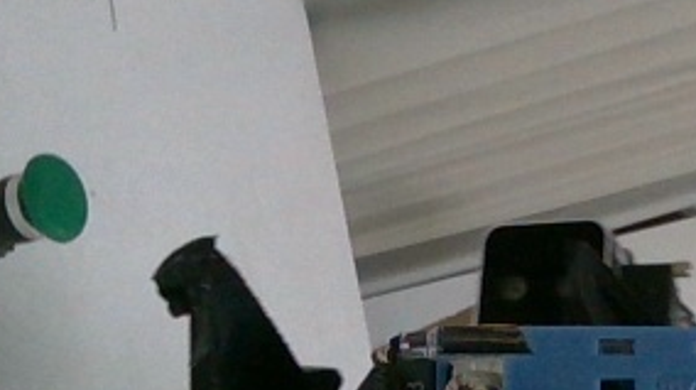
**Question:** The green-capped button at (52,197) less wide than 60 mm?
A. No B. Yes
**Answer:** B

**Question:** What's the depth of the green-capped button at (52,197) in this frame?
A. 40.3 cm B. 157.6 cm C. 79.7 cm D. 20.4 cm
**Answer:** A

